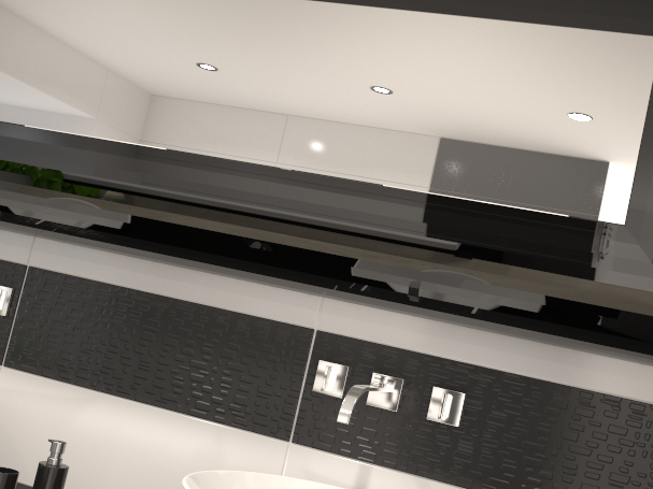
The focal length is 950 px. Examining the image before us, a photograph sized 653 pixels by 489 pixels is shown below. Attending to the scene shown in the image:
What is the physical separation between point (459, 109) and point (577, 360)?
0.62 meters

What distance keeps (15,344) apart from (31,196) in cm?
45

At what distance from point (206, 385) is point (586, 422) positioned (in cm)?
94

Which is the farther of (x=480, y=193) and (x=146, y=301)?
(x=146, y=301)

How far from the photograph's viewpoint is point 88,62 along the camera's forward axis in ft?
7.74

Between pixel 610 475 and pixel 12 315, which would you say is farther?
pixel 12 315

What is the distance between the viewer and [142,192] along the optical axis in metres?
2.27

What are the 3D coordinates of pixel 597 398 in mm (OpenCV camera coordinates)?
(599, 340, 2073)

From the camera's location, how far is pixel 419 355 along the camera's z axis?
2.23 meters

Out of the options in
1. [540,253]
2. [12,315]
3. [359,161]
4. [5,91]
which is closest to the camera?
[540,253]

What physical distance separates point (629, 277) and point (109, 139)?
4.08 ft

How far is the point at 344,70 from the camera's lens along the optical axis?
2.12 m

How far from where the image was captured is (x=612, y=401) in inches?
81.1

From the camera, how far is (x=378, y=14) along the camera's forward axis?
2114mm

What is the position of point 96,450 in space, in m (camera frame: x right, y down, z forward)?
(-0.59, 0.53, 2.48)

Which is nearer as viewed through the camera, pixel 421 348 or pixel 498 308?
pixel 498 308

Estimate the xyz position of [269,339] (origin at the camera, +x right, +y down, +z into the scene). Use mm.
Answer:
(-139, 234, 2365)

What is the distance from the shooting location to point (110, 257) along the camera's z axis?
2558mm

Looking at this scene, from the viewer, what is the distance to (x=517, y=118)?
197cm

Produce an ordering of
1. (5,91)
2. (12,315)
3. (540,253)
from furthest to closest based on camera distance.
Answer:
(12,315) → (5,91) → (540,253)

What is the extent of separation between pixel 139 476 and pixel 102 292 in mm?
487

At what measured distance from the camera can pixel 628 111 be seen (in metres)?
1.89

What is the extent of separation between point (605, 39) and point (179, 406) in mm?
1348
